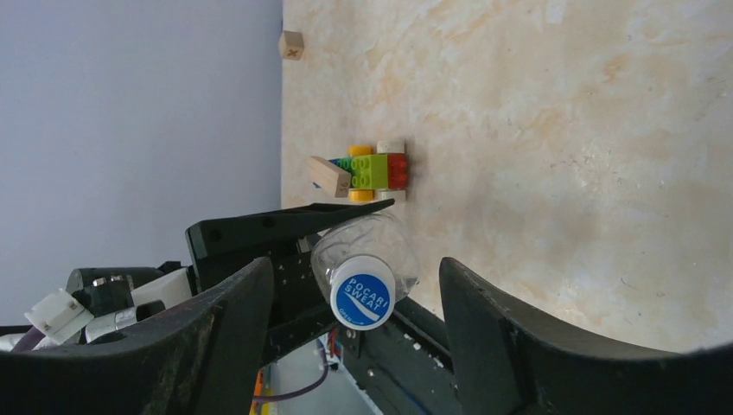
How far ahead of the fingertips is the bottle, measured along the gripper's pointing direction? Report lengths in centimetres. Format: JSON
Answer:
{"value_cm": 1.6}
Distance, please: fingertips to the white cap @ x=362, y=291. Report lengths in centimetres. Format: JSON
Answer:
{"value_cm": 2.4}
